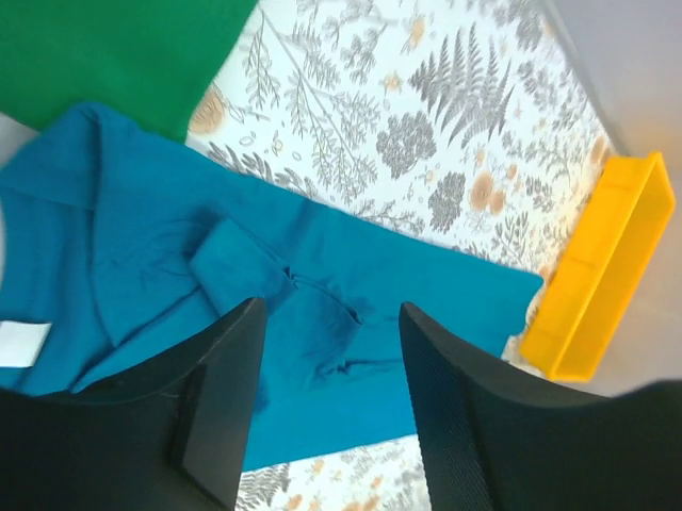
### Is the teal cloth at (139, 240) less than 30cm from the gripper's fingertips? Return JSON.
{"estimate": true}

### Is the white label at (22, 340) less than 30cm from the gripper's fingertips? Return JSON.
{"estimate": true}

